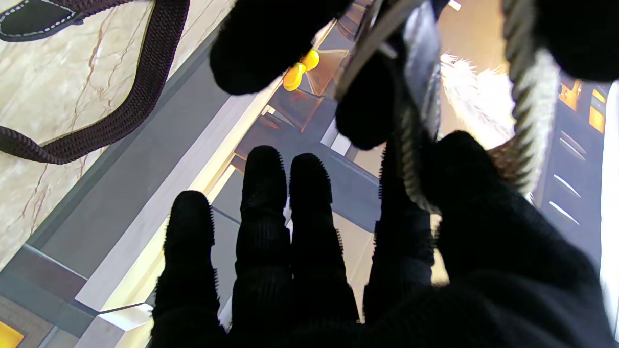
Measured from the camera, the farther of the surface at 136,184 and the surface at 31,118 is the surface at 136,184.
Out of the surface at 597,164 and the surface at 396,271, the one further from the camera is the surface at 597,164.
The 3D distance between the surface at 597,164 and the surface at 136,184 comes to 917 millimetres.
